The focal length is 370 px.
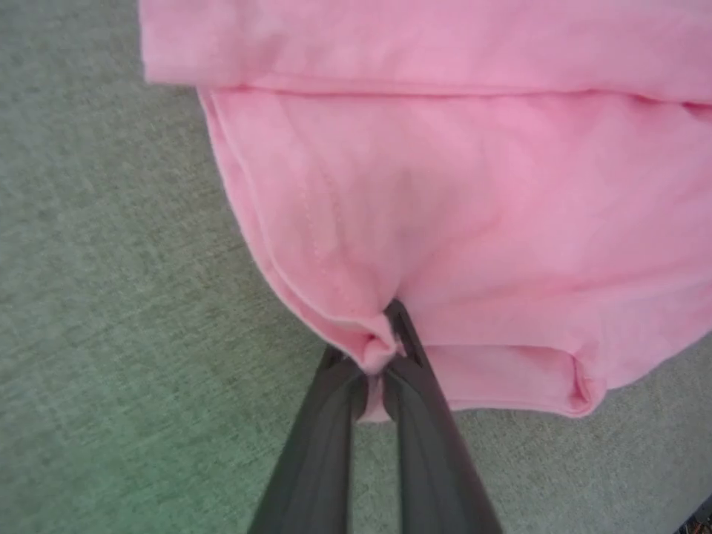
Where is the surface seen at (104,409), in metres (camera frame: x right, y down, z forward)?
(-0.065, 0.037, 0.099)

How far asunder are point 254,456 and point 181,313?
0.043m

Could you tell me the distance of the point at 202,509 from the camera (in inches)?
3.93

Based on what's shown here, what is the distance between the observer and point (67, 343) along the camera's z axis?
0.100m

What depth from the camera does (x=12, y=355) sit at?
0.099m

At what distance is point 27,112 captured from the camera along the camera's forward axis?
0.106 meters

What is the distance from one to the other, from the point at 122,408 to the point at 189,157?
0.070 metres

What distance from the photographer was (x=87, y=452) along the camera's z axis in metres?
0.098

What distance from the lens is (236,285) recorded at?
10.3cm

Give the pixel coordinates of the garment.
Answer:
(507, 223)

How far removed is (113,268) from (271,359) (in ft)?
0.160

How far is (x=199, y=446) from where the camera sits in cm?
10.0

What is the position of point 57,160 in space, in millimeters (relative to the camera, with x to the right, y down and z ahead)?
(-83, -30, 104)

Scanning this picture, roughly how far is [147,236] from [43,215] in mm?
29

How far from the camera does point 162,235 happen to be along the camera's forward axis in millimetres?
103
